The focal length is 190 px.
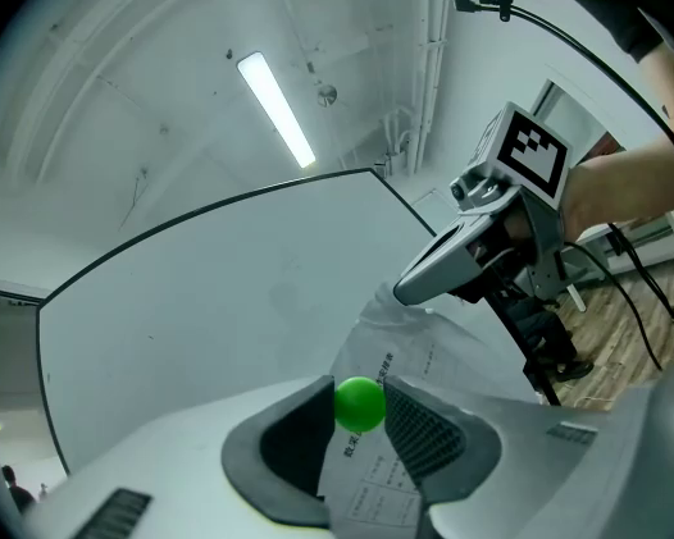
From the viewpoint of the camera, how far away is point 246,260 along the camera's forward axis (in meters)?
0.402

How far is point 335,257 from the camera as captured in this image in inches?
17.65

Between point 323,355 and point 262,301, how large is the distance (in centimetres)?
15.6

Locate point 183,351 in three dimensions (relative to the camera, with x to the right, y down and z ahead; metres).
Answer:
(-0.278, 0.141, 0.287)

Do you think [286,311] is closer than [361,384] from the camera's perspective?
No

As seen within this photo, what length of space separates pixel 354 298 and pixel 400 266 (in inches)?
6.29

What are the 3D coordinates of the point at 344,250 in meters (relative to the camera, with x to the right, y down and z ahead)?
(0.017, -0.047, 0.466)

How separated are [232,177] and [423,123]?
8.580 ft

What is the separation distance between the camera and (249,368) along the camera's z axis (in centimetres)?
29.7

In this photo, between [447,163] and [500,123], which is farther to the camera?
[447,163]

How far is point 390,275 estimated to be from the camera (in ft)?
1.485

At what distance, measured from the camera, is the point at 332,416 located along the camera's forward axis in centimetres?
10.0

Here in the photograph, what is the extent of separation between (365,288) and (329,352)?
0.524 feet

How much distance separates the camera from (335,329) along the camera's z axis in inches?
14.17

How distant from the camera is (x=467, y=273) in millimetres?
129

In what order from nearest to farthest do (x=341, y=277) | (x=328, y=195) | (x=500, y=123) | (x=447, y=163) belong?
(x=500, y=123)
(x=341, y=277)
(x=328, y=195)
(x=447, y=163)

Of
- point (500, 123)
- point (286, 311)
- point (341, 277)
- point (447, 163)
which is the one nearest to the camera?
point (500, 123)

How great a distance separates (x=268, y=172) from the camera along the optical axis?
2519 mm

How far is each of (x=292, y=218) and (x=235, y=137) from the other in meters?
2.220

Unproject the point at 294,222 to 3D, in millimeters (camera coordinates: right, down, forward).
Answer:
(-108, -119, 481)

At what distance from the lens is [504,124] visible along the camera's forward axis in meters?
0.089

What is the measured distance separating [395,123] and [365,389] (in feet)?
10.514

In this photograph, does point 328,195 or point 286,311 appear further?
point 328,195
